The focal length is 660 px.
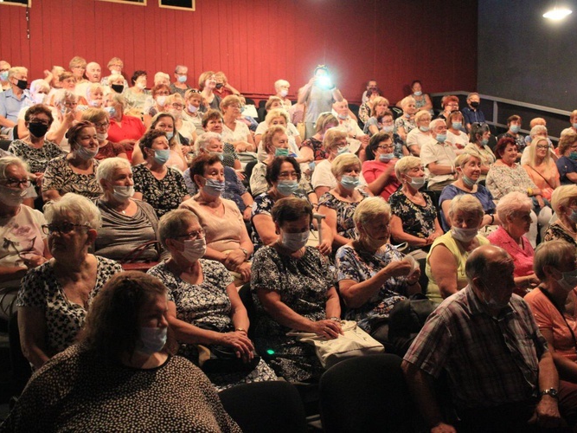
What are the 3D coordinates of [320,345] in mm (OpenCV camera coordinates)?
(145, 585, 3006)

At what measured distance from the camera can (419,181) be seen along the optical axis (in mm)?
4960

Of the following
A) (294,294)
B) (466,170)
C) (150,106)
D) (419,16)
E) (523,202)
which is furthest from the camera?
(419,16)

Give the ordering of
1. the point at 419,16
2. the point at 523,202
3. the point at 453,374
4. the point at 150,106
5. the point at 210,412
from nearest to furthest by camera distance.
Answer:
the point at 210,412
the point at 453,374
the point at 523,202
the point at 150,106
the point at 419,16

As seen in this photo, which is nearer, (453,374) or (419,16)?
(453,374)

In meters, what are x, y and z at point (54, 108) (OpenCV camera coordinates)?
(-2.39, -1.10, 6.82)

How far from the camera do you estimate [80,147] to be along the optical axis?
446 centimetres

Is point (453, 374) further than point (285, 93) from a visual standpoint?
No

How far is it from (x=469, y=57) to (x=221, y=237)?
11227 mm

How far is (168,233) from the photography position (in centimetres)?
297

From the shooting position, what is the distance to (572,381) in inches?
118

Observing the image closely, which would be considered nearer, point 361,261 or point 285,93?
point 361,261

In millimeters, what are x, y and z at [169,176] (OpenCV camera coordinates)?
(-845, -285, 4723)

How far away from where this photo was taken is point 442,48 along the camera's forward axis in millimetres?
13688

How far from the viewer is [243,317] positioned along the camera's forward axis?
10.0 feet

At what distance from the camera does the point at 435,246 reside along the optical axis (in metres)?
3.65

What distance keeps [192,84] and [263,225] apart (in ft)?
25.2

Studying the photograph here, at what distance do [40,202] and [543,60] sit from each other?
1001 centimetres

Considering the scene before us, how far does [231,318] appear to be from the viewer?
10.1 feet

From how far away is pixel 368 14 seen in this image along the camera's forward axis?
13013 mm

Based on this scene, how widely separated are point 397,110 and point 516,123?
2170 mm

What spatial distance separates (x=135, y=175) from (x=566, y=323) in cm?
290

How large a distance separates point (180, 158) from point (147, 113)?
2.30m
